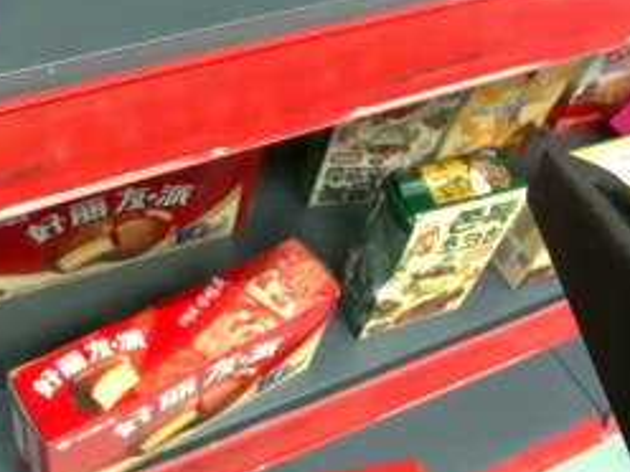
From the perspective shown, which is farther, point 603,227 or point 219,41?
point 219,41

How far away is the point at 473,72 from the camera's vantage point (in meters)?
0.339

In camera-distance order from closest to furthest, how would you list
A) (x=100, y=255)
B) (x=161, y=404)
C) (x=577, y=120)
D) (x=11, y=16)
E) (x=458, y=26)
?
(x=11, y=16), (x=458, y=26), (x=161, y=404), (x=100, y=255), (x=577, y=120)

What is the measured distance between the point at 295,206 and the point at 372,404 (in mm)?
173

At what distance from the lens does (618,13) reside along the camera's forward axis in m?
0.362

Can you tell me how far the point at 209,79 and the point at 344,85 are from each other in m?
0.056

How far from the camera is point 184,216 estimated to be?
2.062ft

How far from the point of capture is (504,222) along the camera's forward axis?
0.592 meters

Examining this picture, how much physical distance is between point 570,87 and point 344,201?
0.213 meters

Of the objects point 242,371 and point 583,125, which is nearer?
point 242,371

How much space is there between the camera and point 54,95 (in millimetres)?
241

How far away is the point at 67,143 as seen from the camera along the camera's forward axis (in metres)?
0.252

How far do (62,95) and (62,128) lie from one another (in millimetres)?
11

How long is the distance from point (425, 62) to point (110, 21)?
4.77 inches

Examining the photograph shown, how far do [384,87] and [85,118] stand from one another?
0.117 m

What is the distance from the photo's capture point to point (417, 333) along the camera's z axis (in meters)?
0.633

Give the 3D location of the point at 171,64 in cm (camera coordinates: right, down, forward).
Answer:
(-4.5, -5.4, 25.8)

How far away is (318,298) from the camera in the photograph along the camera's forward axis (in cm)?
53.4

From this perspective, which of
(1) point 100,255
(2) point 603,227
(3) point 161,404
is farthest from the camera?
(1) point 100,255

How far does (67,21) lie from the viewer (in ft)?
0.824

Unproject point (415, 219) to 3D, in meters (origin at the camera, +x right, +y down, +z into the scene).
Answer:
(0.060, -0.011, 0.540)

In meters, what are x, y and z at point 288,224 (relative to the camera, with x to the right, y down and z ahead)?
(-0.024, -0.010, 0.693)
